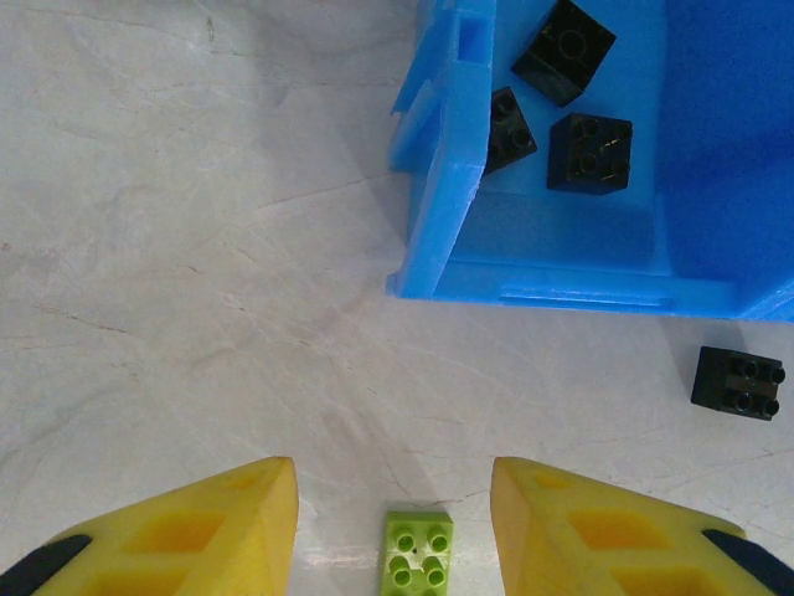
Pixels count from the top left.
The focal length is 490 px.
Query: If the gripper stays where it is, which is farther from its fingertips, the green lego at (417, 540) or the small black cube-like plastic brick at (566, 52)?
Result: small black cube-like plastic brick
Query: Please indicate whether the gripper jaws are to the right or left of the blue tray at (692, 241) in the image.
Result: left
Query: Image-space vertical direction needed to move the blue tray at (692, 241) onto the small black cube-like plastic brick at (566, 52): up or down?
Result: up
